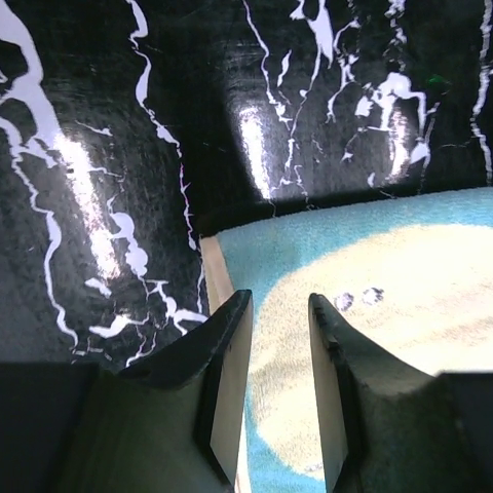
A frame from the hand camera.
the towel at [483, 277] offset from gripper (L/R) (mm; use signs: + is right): +102
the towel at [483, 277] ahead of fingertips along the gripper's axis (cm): 3.9
